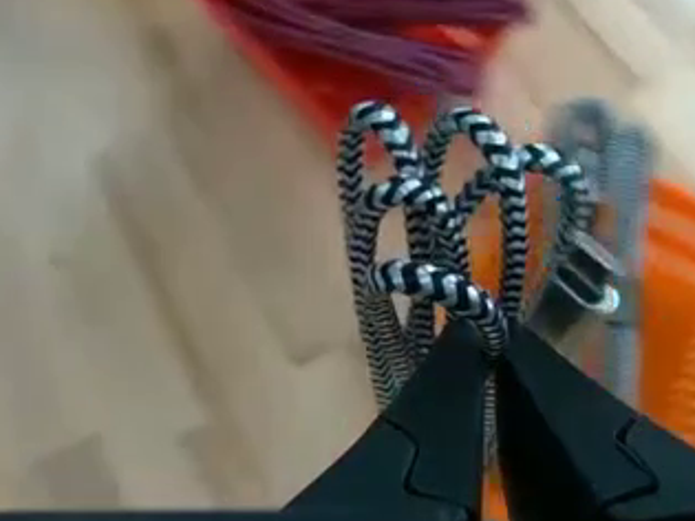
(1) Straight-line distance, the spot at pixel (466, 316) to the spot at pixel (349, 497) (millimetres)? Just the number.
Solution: 47
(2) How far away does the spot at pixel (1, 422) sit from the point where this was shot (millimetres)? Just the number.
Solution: 338
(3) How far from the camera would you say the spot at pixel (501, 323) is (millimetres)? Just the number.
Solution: 102
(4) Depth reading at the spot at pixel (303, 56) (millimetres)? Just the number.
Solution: 395
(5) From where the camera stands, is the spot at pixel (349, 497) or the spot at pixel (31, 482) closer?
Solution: spot at pixel (349, 497)
